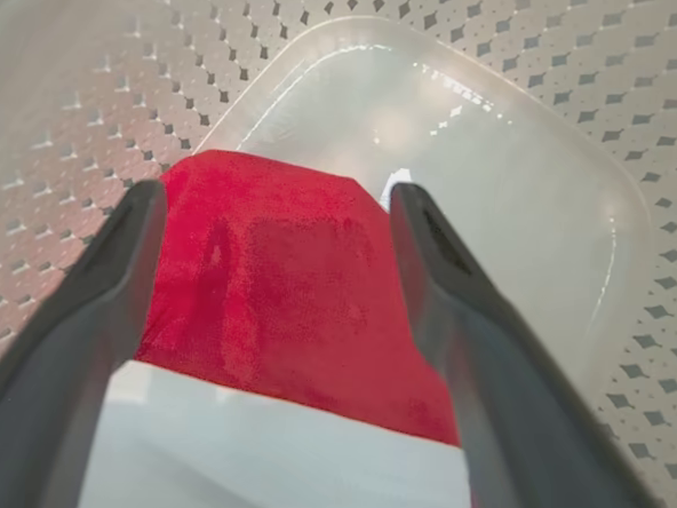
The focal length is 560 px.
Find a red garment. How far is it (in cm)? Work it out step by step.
Pixel: (278, 316)
Endpoints: (288, 399), (343, 177)
Size in the image = sqrt((343 - 288)^2 + (399 - 177)^2) = 229 px
True size: about 8.1 cm
Distance from the camera = focal length * true size / size in the image = 560 * 8.1 / 229 = 19.8 cm
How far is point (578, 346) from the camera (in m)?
0.235
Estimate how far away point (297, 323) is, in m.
0.181
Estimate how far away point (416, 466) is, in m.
0.165
